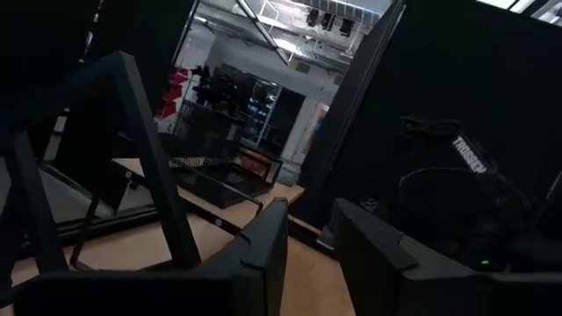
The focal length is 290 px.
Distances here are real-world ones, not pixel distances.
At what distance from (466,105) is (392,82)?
0.911ft

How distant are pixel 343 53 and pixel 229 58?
1724mm

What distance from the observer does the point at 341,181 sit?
1167 mm

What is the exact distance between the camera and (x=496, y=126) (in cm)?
102.1

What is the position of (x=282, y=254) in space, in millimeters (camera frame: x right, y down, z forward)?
(0, 26, 80)

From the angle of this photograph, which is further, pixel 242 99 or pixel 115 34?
pixel 242 99

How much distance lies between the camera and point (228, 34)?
4.387 m

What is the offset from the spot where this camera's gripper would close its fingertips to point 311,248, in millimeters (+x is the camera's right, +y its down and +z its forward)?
(61, 203, 606)

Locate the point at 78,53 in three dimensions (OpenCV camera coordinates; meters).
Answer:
(-1.298, -0.684, 1.784)

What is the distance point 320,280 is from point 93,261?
400 mm

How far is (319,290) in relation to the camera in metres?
0.537

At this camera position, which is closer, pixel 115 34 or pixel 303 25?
pixel 115 34

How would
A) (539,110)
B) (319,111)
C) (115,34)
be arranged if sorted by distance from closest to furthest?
(539,110), (115,34), (319,111)

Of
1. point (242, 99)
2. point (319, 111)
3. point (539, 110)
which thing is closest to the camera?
point (539, 110)

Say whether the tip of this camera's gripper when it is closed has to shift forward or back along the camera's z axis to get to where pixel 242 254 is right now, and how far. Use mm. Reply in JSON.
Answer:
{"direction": "back", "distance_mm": 47}

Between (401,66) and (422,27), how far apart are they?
158 millimetres

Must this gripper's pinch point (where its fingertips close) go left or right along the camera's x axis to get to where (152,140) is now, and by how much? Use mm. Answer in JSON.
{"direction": "left", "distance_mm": 126}

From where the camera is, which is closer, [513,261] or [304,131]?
[513,261]

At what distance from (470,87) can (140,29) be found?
1.732m

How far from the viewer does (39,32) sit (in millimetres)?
1834

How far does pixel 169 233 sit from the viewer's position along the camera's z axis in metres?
0.242

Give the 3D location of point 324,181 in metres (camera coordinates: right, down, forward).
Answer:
(0.170, 0.084, 1.169)

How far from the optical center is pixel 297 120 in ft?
13.685

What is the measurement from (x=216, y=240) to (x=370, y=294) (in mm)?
532

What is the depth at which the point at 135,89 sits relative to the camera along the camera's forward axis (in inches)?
9.91

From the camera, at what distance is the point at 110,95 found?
262 mm

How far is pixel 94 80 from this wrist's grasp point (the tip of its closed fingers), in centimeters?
24.8
